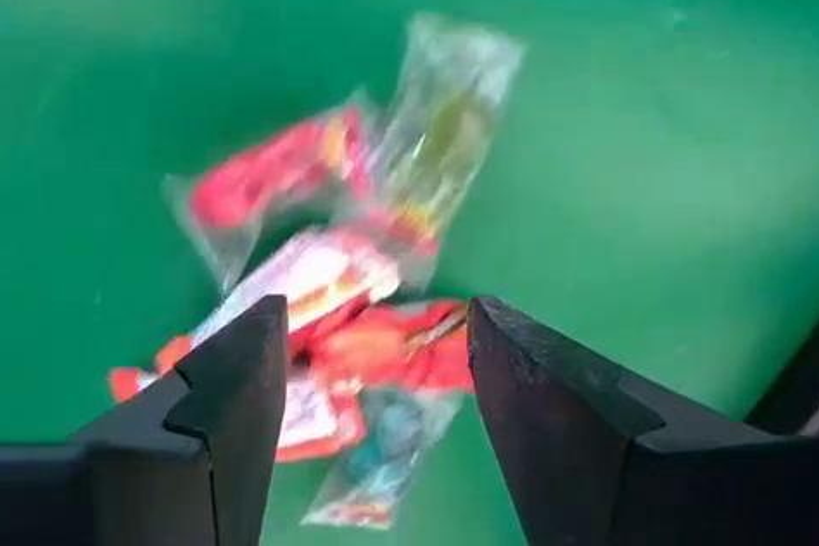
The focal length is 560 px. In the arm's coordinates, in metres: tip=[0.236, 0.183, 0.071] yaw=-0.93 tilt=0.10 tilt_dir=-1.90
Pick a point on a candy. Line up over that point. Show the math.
Candy: at (334, 294)
Where the gripper would land: (363, 201)
Error right in the picture ≈ -0.010 m
Error up in the picture ≈ -0.028 m
Picture right, in the arm's axes = (cos(yaw), sin(yaw)) = (cos(-0.93), sin(-0.93)) = (0.598, -0.802)
Picture up, in the arm's axes = (-sin(yaw), cos(yaw)) = (0.802, 0.598)
Move = error right × picture right + error up × picture up = -0.010 × (0.598, -0.802) + (-0.028) × (0.802, 0.598) = (-0.028, -0.009) m
Target = tip + move = (0.236, 0.183) + (-0.028, -0.009) = (0.208, 0.174) m
Length of the move = √((-0.028)² + (-0.009)²) = 0.029 m
Lined up to begin with (within 0.02 m)? 0.029 ≥ 0.02, so no
